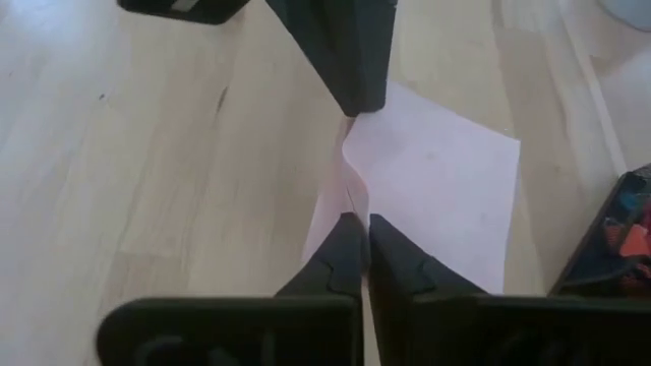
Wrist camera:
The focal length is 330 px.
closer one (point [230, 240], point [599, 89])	Point [230, 240].
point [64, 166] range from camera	220 mm.
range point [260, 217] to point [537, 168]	217 mm.
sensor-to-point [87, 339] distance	182 mm.
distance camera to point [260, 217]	220 mm.
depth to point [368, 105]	109 mm.
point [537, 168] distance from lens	259 mm.
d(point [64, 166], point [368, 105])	220 mm.
